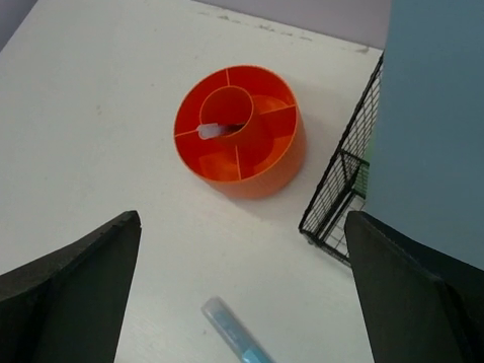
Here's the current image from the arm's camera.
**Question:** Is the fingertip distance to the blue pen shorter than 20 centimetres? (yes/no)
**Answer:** no

